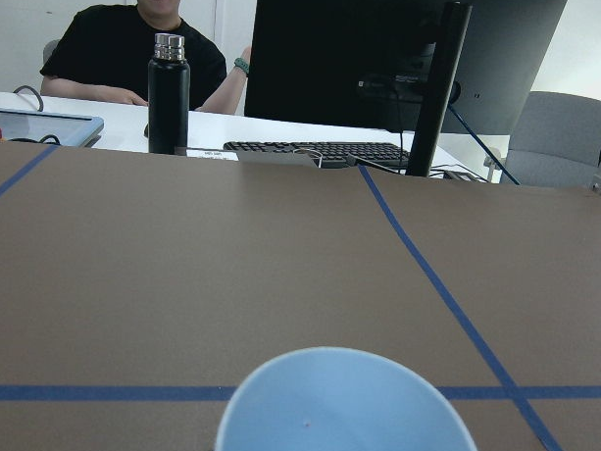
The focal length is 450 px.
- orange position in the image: no orange visible
